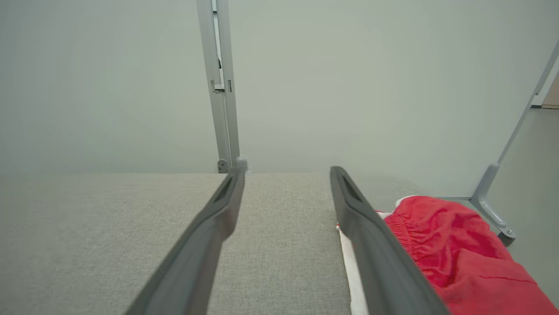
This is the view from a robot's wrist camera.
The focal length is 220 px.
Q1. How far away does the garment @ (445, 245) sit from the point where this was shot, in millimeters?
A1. Around 207 millimeters.

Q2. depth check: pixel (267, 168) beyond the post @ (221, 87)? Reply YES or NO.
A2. YES

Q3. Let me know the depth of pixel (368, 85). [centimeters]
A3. Close to 57.8 centimeters.

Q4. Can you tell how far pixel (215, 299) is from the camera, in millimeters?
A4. Looks like 220 millimeters.

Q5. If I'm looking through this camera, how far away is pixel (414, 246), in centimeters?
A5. It's about 21.3 centimeters away.

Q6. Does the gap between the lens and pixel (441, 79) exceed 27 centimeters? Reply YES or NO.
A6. YES

